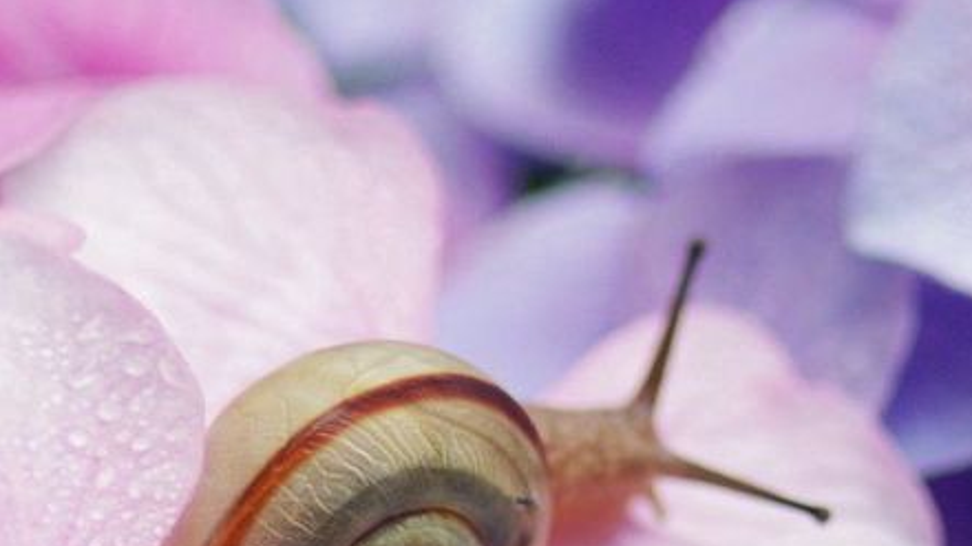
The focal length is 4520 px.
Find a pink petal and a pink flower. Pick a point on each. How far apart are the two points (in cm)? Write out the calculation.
Pink petal: at (250, 217), depth ≈ 20.3 cm
Pink flower: at (376, 277), depth ≈ 20.4 cm
Difference across the image ≈ 0.6 cm
Depth difference = 20.4 - 20.3 = 0.1 cm
Straight-line distance = √(difference across the image² + depth difference²) = √(0.6² + 0.1²) = 0.6 cm
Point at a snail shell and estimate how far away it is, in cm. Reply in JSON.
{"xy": [367, 511], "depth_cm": 18.4}
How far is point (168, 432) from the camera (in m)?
0.185
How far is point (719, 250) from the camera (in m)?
0.223
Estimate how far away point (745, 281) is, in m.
0.222
